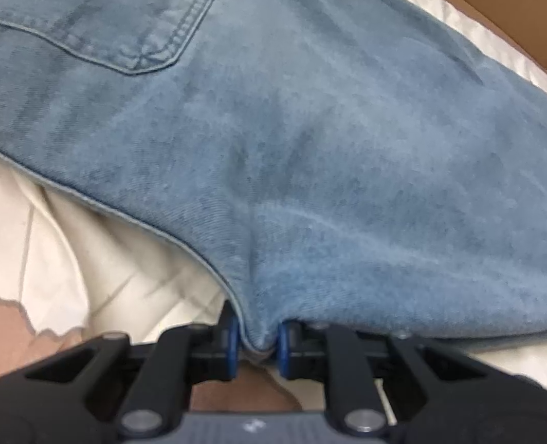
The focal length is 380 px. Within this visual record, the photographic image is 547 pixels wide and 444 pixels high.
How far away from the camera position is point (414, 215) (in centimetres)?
20.7

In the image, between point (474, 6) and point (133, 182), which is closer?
point (133, 182)

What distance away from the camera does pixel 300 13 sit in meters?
0.263

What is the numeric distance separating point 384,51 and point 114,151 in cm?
22.0

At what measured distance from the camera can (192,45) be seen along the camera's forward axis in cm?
20.8

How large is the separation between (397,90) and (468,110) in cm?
7.2

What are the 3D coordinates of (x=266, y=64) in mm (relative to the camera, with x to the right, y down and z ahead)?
(-4, -97, 220)

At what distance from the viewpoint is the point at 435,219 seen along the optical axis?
8.32 inches

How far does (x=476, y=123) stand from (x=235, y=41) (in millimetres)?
198

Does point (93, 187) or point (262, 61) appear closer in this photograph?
point (93, 187)

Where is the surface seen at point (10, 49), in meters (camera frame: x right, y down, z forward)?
(-0.146, -0.096, 0.158)

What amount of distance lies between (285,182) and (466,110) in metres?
0.188

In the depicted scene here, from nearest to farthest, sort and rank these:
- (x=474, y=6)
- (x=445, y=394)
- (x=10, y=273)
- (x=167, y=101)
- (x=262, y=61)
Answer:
(x=445, y=394), (x=10, y=273), (x=167, y=101), (x=262, y=61), (x=474, y=6)

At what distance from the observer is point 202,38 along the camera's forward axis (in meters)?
0.212

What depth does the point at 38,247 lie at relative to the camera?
6.11 inches

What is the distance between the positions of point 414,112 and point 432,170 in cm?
5.1

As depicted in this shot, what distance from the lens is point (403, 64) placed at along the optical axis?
10.71 inches

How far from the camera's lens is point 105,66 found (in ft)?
0.597

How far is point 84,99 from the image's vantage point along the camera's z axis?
0.569ft

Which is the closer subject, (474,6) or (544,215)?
(544,215)

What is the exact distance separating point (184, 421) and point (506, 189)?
0.281 meters

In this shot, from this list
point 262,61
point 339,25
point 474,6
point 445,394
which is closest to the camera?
point 445,394

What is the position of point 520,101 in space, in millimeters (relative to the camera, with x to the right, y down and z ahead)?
(253, -119, 312)
